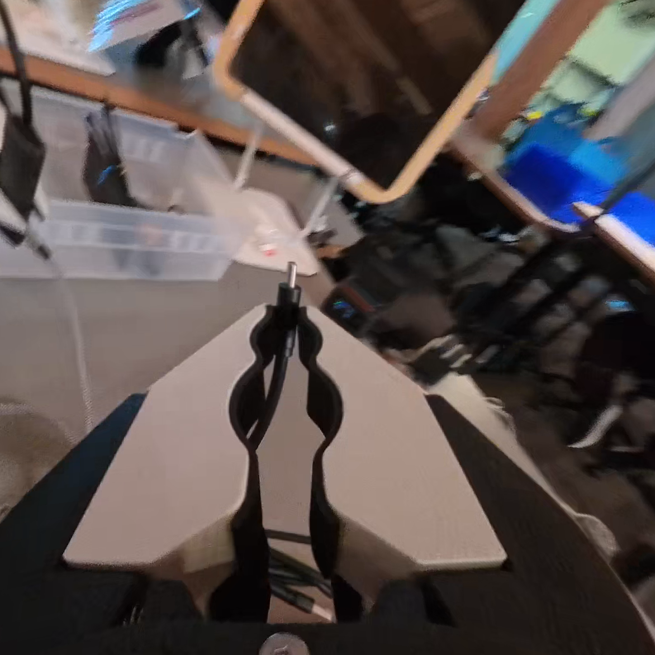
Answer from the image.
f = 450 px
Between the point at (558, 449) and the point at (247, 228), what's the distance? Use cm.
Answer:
218.2 cm
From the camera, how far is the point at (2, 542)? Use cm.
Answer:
6.1 cm
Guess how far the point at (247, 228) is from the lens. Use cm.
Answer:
53.5 cm
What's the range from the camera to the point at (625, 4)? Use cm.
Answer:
380.6 cm
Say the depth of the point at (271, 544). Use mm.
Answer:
381 mm
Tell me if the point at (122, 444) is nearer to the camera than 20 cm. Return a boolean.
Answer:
true
